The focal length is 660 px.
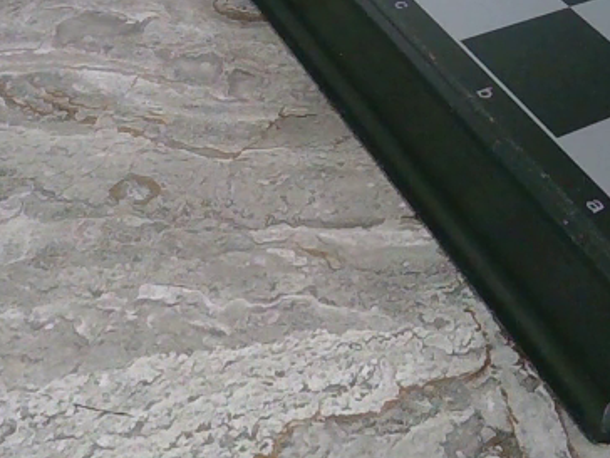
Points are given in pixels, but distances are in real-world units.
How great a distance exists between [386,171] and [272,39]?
72 millimetres

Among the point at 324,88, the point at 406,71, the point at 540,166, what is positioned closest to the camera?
the point at 540,166

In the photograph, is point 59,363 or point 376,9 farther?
point 376,9

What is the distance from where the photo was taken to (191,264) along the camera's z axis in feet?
0.586

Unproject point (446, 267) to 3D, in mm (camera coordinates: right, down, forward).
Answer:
(39, 11, 185)

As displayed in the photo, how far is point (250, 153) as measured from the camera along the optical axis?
0.671 feet

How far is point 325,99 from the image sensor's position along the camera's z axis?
0.221 meters

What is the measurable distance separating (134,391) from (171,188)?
0.063 metres

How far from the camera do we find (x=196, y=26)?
23.9 cm

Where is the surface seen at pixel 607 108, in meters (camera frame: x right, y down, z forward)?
(0.077, -0.031, 0.168)

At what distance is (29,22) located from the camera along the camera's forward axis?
0.233 m

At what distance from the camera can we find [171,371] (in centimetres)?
16.0

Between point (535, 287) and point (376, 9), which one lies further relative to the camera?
point (376, 9)

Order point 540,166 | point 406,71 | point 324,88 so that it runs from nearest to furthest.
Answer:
1. point 540,166
2. point 406,71
3. point 324,88

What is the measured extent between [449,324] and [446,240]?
25 millimetres

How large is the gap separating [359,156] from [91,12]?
0.384 ft

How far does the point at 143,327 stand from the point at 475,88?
105mm

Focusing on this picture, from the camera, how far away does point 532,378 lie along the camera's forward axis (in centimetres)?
16.7

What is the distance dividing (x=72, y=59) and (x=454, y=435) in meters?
0.172

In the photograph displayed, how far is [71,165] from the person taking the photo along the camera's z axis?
19.6 cm

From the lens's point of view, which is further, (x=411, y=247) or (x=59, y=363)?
(x=411, y=247)

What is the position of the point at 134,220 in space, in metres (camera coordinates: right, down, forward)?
(-0.049, -0.002, 0.185)

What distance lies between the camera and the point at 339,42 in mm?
208
